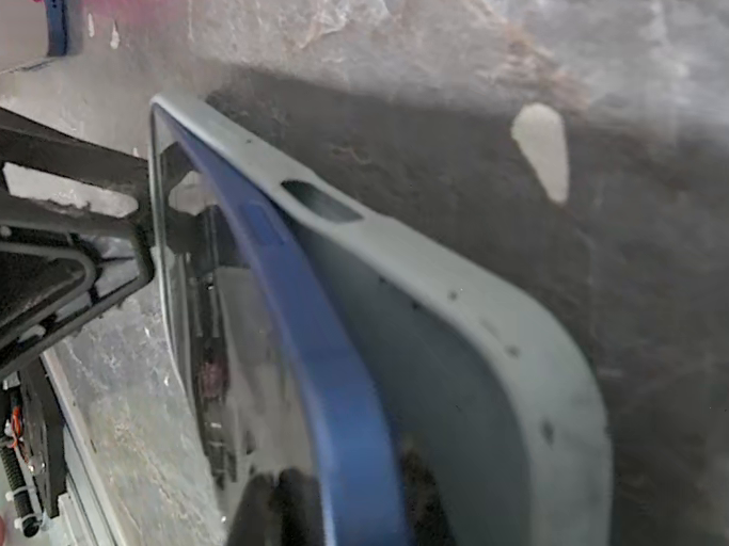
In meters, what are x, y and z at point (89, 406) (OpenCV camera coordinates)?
(-0.138, 0.059, 0.380)

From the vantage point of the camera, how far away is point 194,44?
18.3cm

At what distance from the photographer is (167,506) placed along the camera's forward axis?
0.285 meters

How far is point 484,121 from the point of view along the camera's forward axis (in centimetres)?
10.4

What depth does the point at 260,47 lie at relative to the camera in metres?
0.153

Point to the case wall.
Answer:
(489, 357)

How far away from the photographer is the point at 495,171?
0.104m

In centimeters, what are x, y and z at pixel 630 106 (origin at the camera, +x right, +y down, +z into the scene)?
(3.1, -1.9, 8.4)

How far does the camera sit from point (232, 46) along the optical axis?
0.165 meters

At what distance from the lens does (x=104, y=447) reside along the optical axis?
364 millimetres

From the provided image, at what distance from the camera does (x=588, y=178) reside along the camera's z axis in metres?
0.091
